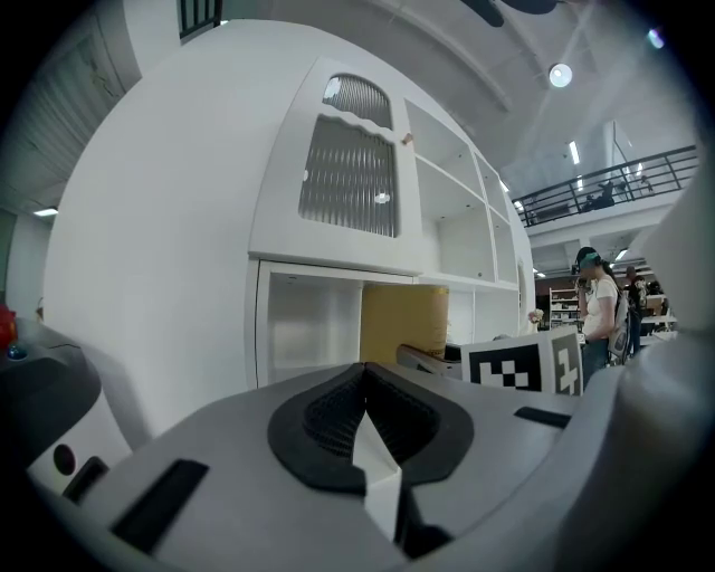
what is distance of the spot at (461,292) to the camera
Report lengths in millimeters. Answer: Looks like 777 mm.
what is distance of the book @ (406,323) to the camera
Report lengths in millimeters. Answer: Looks like 239 mm.
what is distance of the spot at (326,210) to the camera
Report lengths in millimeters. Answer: Looks like 246 mm.
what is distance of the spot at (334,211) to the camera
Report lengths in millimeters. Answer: Looks like 251 mm.
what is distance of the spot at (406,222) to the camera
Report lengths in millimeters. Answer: Looks like 305 mm.
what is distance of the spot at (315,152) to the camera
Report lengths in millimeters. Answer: Looks like 243 mm.
